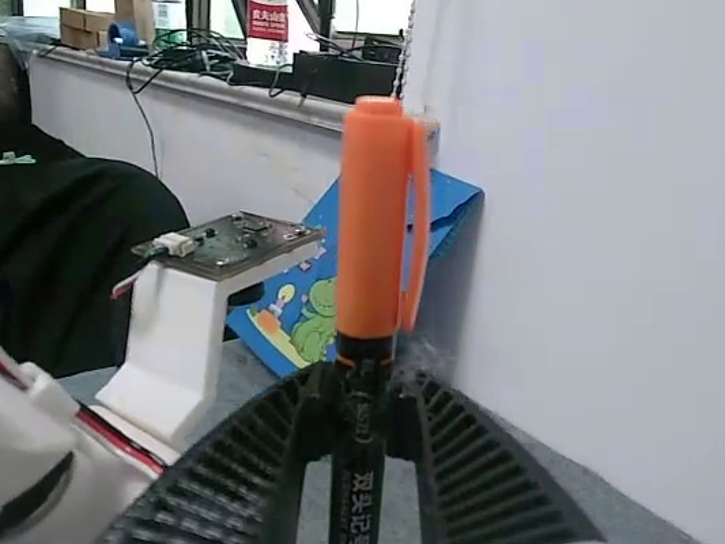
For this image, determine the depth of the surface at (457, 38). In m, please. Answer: 0.589
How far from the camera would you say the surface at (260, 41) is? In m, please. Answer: 1.014
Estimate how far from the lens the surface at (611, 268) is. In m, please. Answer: 0.492
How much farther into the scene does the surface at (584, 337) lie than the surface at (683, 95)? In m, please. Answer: 0.088
